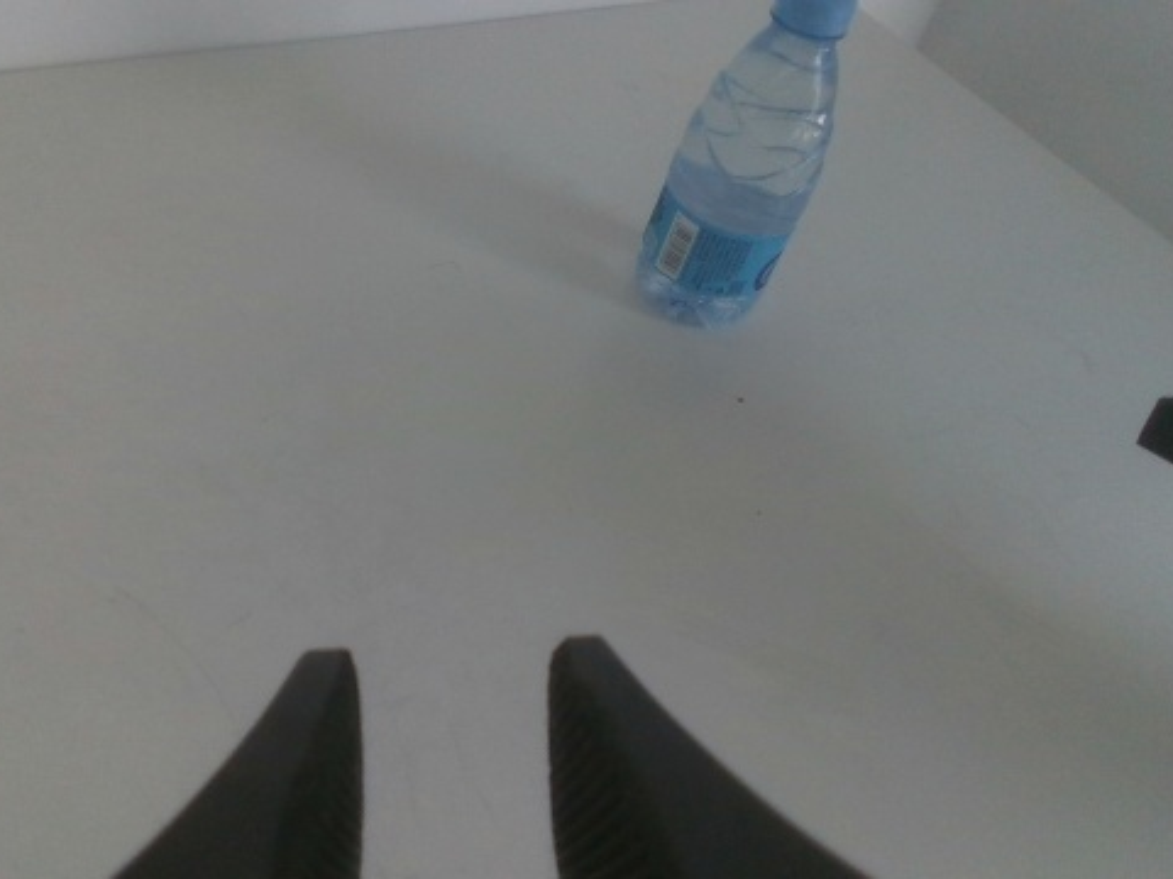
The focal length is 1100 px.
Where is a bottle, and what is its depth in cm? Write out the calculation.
Position in the image: (758, 135)
Opposite edges: (691, 127), (815, 184)
Size in pixels = √((815 - 691)² + (184 - 127)²) = 136 px
Physical size ≈ 6.1 cm
Distance from the camera = focal length × physical size / size in pixels = 1100 × 6.1 / 136 = 49.3 cm
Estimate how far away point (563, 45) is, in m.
0.708
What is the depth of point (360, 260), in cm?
53.4
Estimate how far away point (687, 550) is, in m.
0.447
